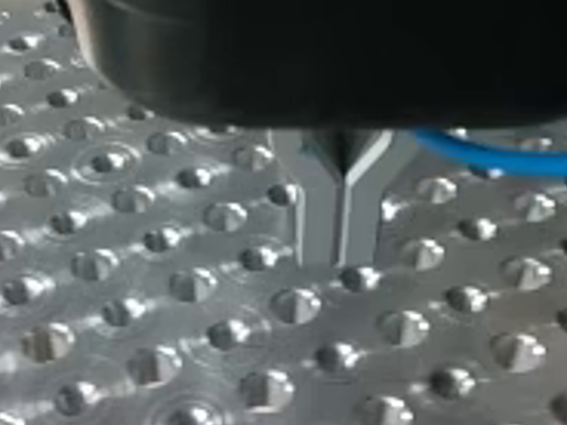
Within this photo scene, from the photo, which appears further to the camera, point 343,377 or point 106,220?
point 106,220

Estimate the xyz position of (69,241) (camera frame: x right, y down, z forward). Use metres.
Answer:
(-0.043, 0.006, 0.185)

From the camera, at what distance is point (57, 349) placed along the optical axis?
16.4cm

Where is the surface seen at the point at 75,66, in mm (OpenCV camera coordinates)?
(-52, -37, 233)

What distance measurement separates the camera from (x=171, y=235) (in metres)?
0.187

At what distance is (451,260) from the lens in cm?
18.3

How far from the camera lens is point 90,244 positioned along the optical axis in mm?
185

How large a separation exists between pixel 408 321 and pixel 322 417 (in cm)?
2.7

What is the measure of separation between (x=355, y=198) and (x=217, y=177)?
5.4cm

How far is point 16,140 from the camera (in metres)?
0.210

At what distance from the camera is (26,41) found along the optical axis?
24.3cm

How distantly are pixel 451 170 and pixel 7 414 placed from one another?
0.343 ft

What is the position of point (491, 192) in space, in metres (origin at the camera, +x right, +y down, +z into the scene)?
(0.044, -0.004, 0.198)

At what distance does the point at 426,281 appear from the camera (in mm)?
179

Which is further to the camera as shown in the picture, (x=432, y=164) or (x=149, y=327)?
(x=432, y=164)

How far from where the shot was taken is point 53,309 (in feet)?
0.563

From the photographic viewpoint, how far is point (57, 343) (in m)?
0.165

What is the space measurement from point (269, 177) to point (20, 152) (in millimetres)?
56

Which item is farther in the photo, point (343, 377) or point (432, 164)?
point (432, 164)

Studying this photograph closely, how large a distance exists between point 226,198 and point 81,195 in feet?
0.100
